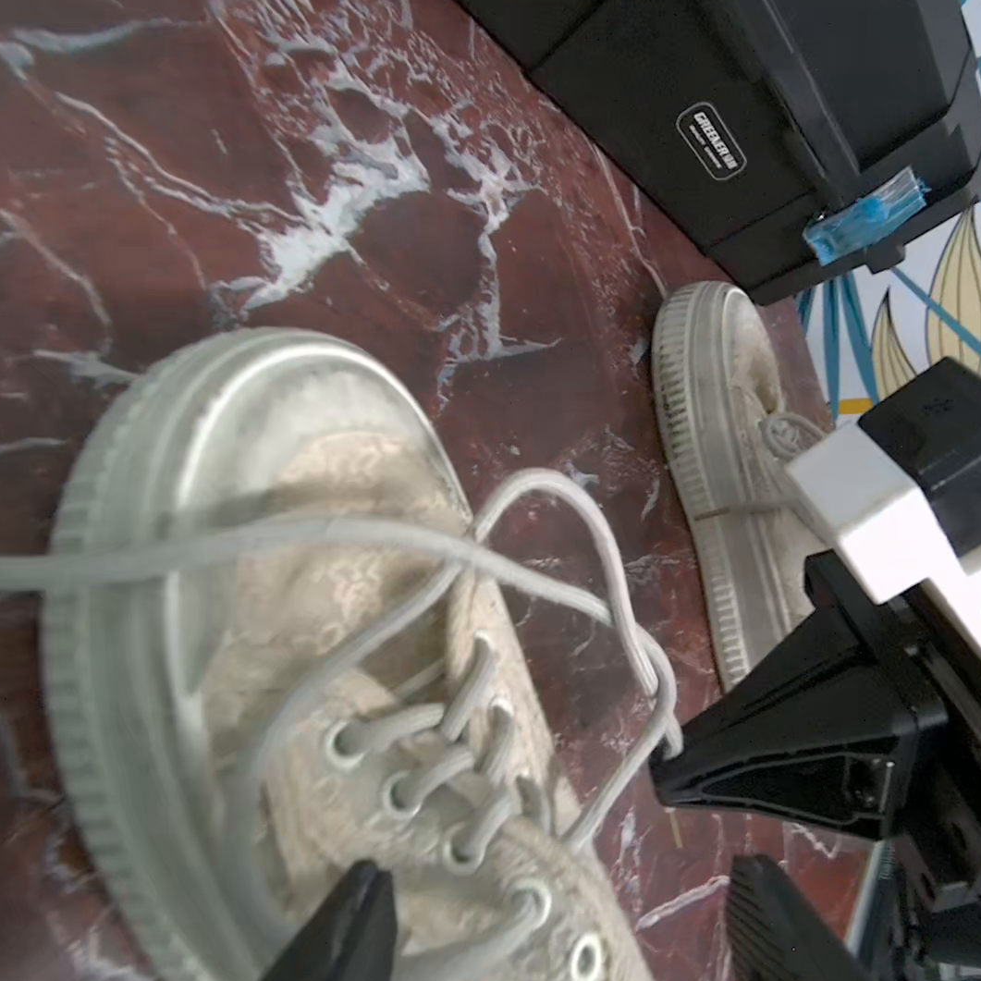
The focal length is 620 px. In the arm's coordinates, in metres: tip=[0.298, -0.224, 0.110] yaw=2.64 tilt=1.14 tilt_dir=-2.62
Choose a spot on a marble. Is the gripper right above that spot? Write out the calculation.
Marble: at (91, 172)
Spot straight below the gripper: (403, 871)
Error right in the picture ~ -0.076 m
Error up in the picture ~ 0.150 m
Picture right, in the arm's axes = (cos(yaw), sin(yaw)) = (cos(2.64), sin(2.64)) = (-0.877, 0.481)
Picture up, in the arm's axes = (-sin(yaw), cos(yaw)) = (-0.481, -0.877)
Move = error right * picture right + error up * picture up = -0.076 * (-0.877, 0.481) + 0.150 * (-0.481, -0.877) = (-0.005, -0.168) m
New position = tip + move = (0.298, -0.224) + (-0.005, -0.168) = (0.293, -0.392) m
Length of the move = sqrt((-0.005)**2 + (-0.168)**2) = 0.168 m
Lined up (within 0.02 m)? 0.168 >= 0.02, so no
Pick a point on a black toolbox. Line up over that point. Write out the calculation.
Black toolbox: at (762, 95)
Spot straight below the gripper: (403, 871)
Error right in the picture ~ 0.157 m
Error up in the picture ~ 0.348 m
Picture right, in the arm's axes = (cos(yaw), sin(yaw)) = (cos(2.64), sin(2.64)) = (-0.877, 0.481)
Picture up, in the arm's axes = (-sin(yaw), cos(yaw)) = (-0.481, -0.877)
Move = error right * picture right + error up * picture up = 0.157 * (-0.877, 0.481) + 0.348 * (-0.481, -0.877) = (-0.305, -0.230) m
New position = tip + move = (0.298, -0.224) + (-0.305, -0.230) = (-0.007, -0.454) m
Length of the move = sqrt((-0.305)**2 + (-0.230)**2) = 0.382 m
Lined up before the move (within 0.02 m)? 0.382 >= 0.02, so no
